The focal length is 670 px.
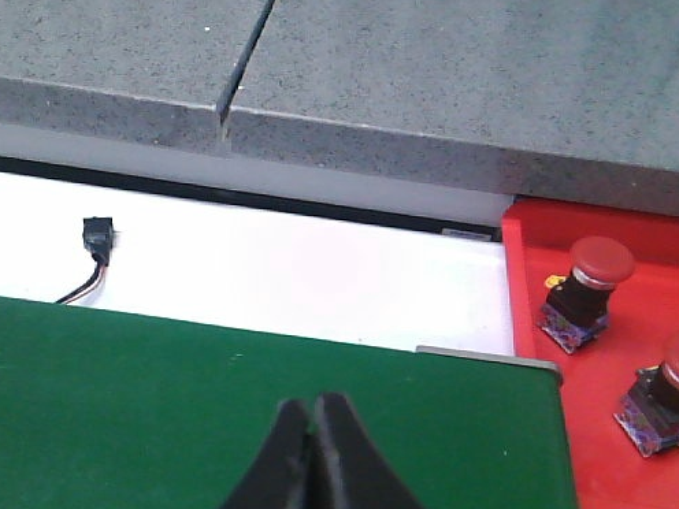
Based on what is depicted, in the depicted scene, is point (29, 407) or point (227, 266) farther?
point (227, 266)

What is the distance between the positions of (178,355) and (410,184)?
240 millimetres

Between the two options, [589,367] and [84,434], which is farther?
[589,367]

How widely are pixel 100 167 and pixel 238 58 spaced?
0.469ft

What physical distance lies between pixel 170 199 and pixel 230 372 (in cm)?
23.8

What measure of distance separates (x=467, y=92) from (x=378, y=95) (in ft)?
0.223

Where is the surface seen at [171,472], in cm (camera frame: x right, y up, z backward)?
(-7.6, -9.9, -30.2)

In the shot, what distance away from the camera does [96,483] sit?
0.965 ft

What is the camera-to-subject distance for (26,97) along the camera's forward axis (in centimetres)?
48.3

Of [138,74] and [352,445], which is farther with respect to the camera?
[138,74]

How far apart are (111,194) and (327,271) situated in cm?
18.8

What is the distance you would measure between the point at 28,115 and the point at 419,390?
1.165 ft

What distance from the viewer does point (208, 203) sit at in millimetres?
540

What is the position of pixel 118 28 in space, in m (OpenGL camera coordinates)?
(-0.176, 0.180, -0.536)

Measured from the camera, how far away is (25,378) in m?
0.327

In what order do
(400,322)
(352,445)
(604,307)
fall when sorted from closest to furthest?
(352,445) < (604,307) < (400,322)

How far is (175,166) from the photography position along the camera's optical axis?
0.530m

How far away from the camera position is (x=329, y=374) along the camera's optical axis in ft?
1.138

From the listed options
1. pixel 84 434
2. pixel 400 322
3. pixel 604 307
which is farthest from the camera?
pixel 400 322

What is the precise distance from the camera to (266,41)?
1.775ft

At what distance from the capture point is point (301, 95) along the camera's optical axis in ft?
1.608

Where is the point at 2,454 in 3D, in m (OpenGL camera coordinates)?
(-0.153, -0.091, -0.299)

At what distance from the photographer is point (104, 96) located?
1.545 feet
